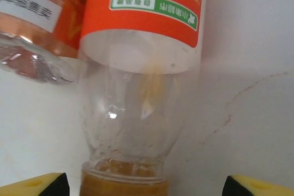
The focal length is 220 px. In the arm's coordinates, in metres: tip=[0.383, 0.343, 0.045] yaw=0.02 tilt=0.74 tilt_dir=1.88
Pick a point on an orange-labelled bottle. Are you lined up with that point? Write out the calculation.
Orange-labelled bottle: at (142, 108)
Where the gripper would land, going straight down: (146, 184)
Offset right in the picture ≈ 0.002 m
Offset up in the picture ≈ 0.031 m
Picture right, in the arm's axes = (cos(yaw), sin(yaw)) = (cos(0.02), sin(0.02)) = (1.000, 0.020)
Picture up, in the arm's axes = (-sin(yaw), cos(yaw)) = (-0.020, 1.000)
Move = offset right * picture right + offset up * picture up = 0.002 * (1.000, 0.020) + 0.031 * (-0.020, 1.000) = (0.001, 0.031) m
Target = tip + move = (0.383, 0.343) + (0.001, 0.031) = (0.384, 0.374) m
Distance to move = sqrt(0.001^2 + 0.031^2) = 0.031 m
Lined up (within 0.02 m)? 0.031 >= 0.02, so no
